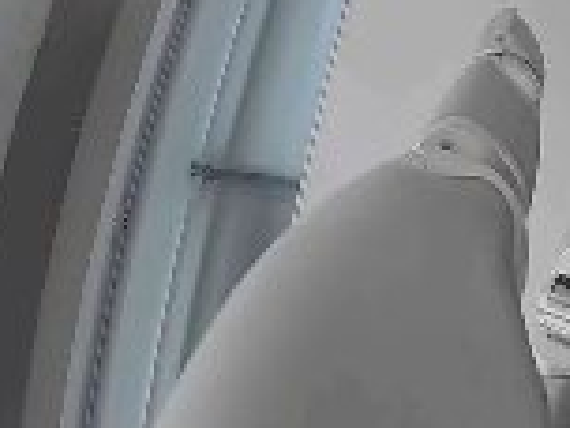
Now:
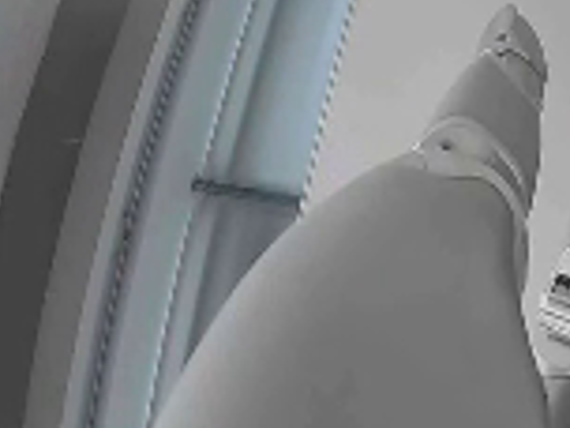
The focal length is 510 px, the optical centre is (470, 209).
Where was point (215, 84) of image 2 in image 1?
[213, 69]
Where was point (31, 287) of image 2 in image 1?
[31, 273]
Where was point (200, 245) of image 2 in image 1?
[199, 230]
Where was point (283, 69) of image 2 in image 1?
[280, 54]
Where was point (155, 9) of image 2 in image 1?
out of view
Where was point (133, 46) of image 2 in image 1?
[131, 33]
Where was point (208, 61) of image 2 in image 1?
[205, 47]
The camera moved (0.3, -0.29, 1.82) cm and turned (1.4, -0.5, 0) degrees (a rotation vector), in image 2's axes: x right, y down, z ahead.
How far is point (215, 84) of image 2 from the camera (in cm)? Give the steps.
Same point in image 1: (213, 69)
Lens distortion: too large to triangulate
Depth ≈ 195.1 cm
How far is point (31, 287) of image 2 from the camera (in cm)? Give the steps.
Same point in image 1: (31, 273)
Lens distortion: too large to triangulate
Depth ≈ 144.8 cm
